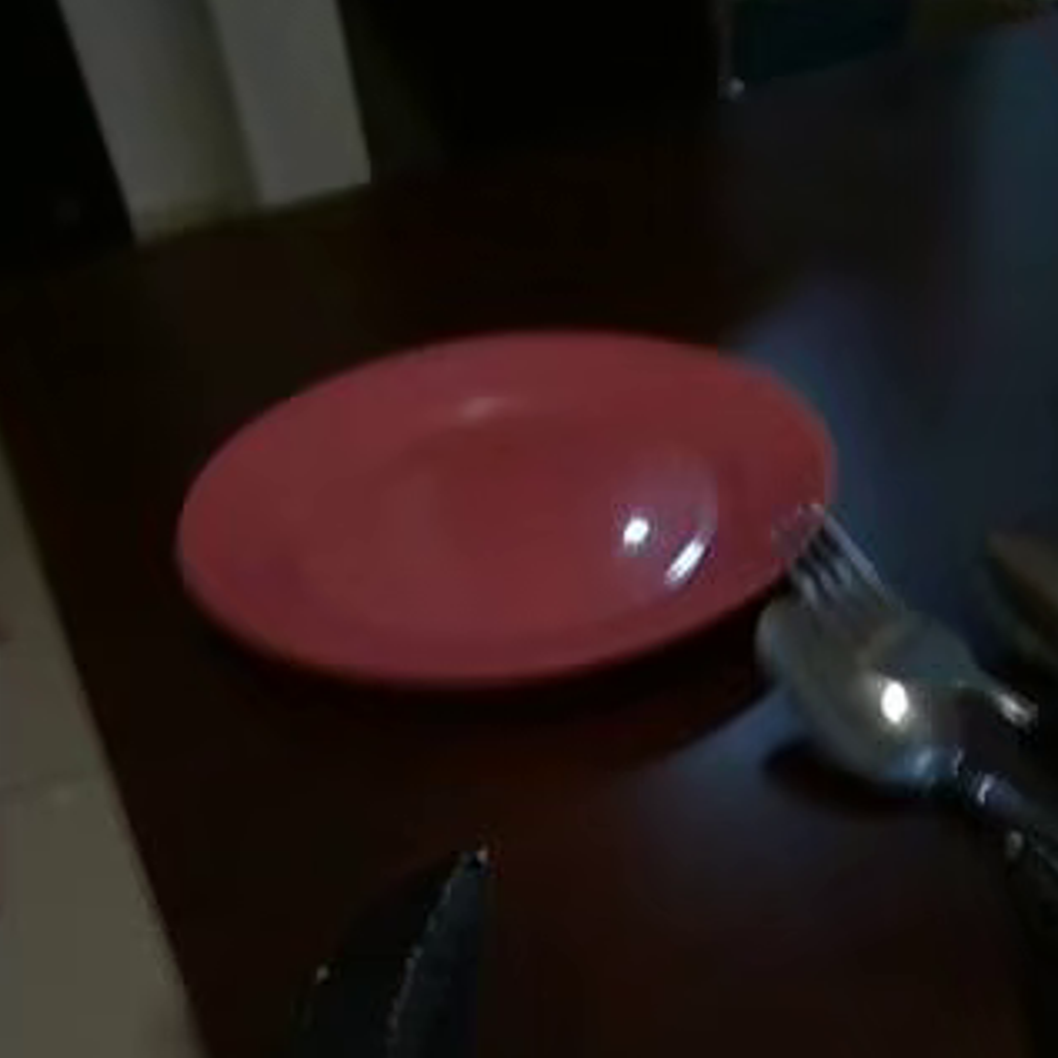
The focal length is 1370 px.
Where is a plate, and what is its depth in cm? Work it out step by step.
Location: (505, 508)
Edge pixels: (179, 543), (833, 477)
Span in pixels = sqrt((833 - 179)^2 + (543 - 477)^2) = 657 px
Real span ≈ 20.7 cm
Distance from the camera = focal length * real span / span in pixels = 1370 * 20.7 / 657 = 43.2 cm
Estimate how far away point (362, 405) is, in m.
0.501
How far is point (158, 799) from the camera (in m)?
0.362
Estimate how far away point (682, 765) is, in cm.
35.6
